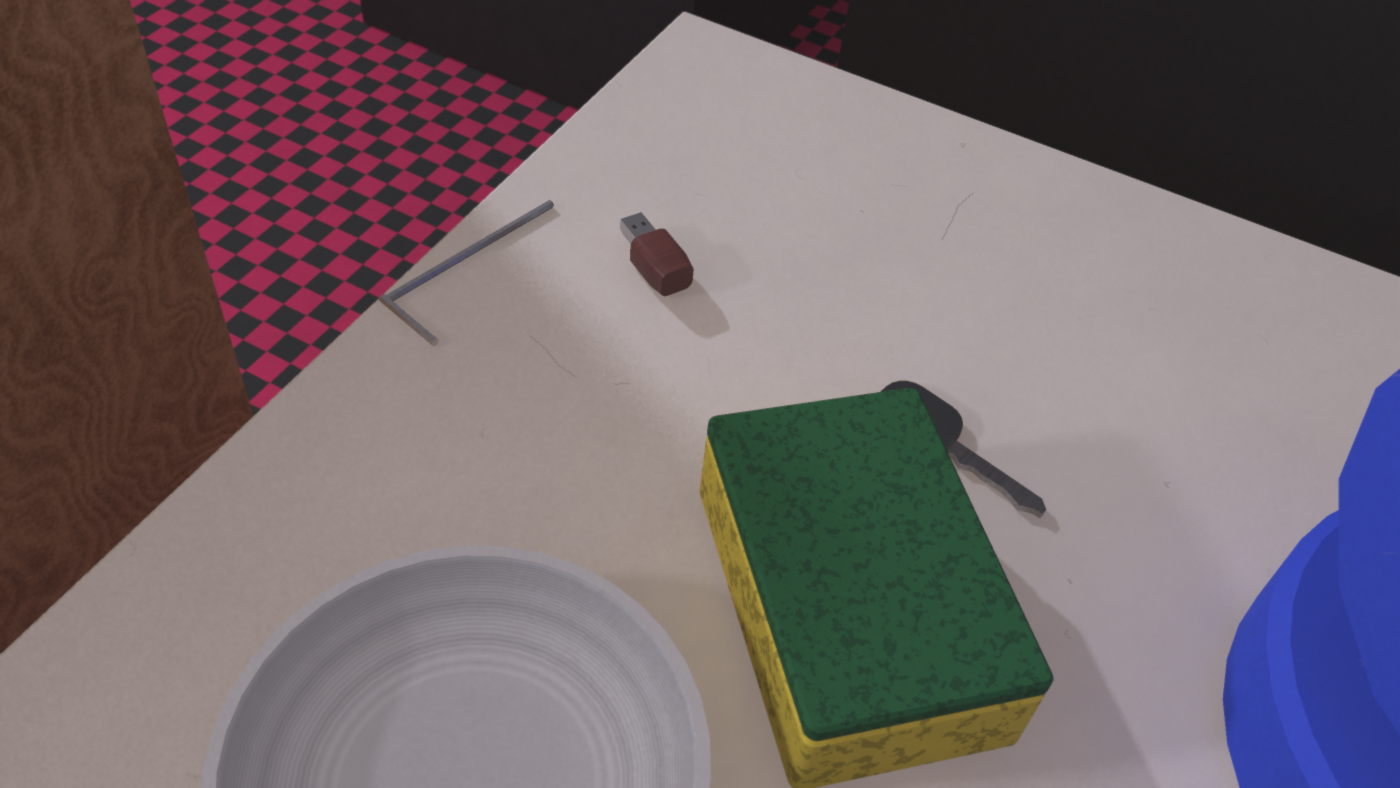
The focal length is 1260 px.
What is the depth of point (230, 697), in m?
0.284
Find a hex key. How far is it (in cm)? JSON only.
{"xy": [449, 264], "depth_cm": 40.9}
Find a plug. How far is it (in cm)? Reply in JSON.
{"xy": [657, 255], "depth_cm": 40.5}
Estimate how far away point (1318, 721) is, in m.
0.286
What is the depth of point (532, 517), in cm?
34.9
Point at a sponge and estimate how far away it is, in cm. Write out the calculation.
Pixel: (866, 588)
Edge pixels: (820, 401), (931, 762)
Size in the image = √((931 - 820)² + (762 - 401)²) = 378 px
Physical size ≈ 9.7 cm
Depth = focal length × physical size / size in the image = 1260 × 9.7 / 378 = 32.3 cm
